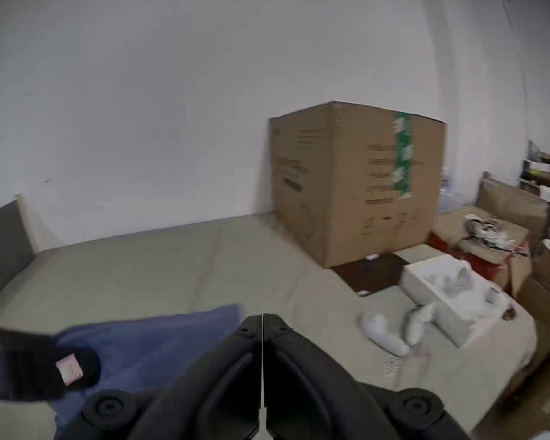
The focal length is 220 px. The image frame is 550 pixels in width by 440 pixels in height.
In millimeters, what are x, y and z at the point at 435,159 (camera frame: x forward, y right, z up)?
(659, 592, 223)

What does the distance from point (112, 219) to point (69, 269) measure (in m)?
0.372

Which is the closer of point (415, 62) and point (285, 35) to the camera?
point (285, 35)

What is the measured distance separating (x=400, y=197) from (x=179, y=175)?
96.7 centimetres

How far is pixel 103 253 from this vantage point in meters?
0.790

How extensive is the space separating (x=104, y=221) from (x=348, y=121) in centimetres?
120.5

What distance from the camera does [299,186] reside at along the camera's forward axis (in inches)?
32.02

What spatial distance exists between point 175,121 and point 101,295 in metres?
0.817

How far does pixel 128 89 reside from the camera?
77.9cm

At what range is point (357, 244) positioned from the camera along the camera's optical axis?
2.240 feet

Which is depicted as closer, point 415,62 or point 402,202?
point 402,202

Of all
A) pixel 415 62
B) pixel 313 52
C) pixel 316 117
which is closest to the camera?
pixel 316 117

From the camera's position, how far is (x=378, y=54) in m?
1.019

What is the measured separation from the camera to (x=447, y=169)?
126.0cm

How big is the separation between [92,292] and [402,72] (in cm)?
200.7

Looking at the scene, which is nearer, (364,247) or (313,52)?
(364,247)

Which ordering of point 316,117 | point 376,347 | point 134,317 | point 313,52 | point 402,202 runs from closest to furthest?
point 376,347 → point 134,317 → point 316,117 → point 402,202 → point 313,52

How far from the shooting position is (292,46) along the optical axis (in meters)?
0.922

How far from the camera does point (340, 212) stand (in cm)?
62.2

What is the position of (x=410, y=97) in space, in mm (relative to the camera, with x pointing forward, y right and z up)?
(1215, 966, 859)

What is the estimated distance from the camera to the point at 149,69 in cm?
77.6

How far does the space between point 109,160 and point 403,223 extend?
1.322 metres

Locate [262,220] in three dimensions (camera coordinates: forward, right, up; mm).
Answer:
(1095, -64, -2)
